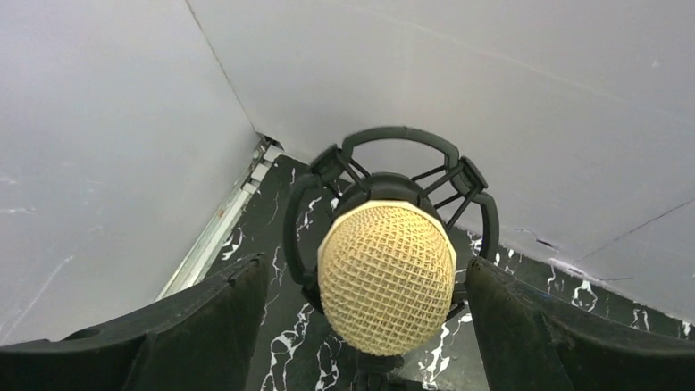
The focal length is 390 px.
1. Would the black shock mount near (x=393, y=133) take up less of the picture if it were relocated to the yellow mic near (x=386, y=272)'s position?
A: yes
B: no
B
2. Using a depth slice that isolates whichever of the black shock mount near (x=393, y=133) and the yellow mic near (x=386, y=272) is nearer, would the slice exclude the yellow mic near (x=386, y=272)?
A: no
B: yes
A
